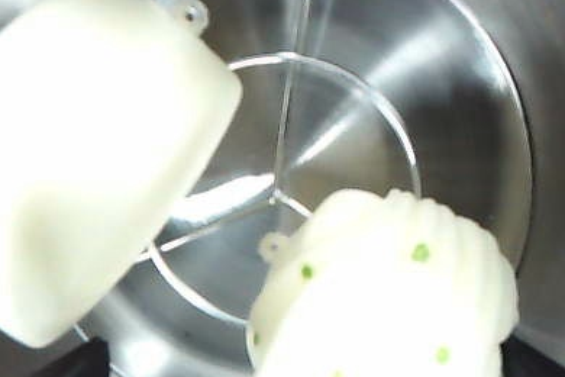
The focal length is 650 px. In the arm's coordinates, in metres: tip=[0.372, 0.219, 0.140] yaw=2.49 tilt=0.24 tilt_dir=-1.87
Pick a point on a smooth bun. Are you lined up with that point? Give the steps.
Smooth bun: pixel (57, 173)
Spot straight below the gripper: (306, 358)
Gap right in the picture ≈ -0.036 m
Gap up in the picture ≈ 0.037 m
Picture right, in the arm's axes = (cos(yaw), sin(yaw)) = (cos(2.49), sin(2.49)) = (-0.795, 0.606)
Picture up, in the arm's axes = (-sin(yaw), cos(yaw)) = (-0.606, -0.795)
Move = gap right × picture right + gap up × picture up = -0.036 × (-0.795, 0.606) + 0.037 × (-0.606, -0.795) = (0.006, -0.051) m
Target = tip + move = (0.372, 0.219) + (0.006, -0.051) = (0.378, 0.168) m
Length of the move = √(0.006² + (-0.051)²) = 0.051 m
Lined up (within 0.02 m)? 0.051 ≥ 0.02, so no
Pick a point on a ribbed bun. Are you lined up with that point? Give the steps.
Ribbed bun: pixel (386, 341)
Spot straight below the gripper: (306, 358)
Gap right in the picture ≈ 0.013 m
Gap up in the picture ≈ 0.009 m
Picture right, in the arm's axes = (cos(yaw), sin(yaw)) = (cos(2.49), sin(2.49)) = (-0.795, 0.606)
Picture up, in the arm's axes = (-sin(yaw), cos(yaw)) = (-0.606, -0.795)
Move = gap right × picture right + gap up × picture up = 0.013 × (-0.795, 0.606) + 0.009 × (-0.606, -0.795) = (-0.016, 0.001) m
Target = tip + move = (0.372, 0.219) + (-0.016, 0.001) = (0.356, 0.220) m
Length of the move = √((-0.016)² + 0.001²) = 0.016 m
Lined up (within 0.02 m)? 0.016 < 0.02, so yes
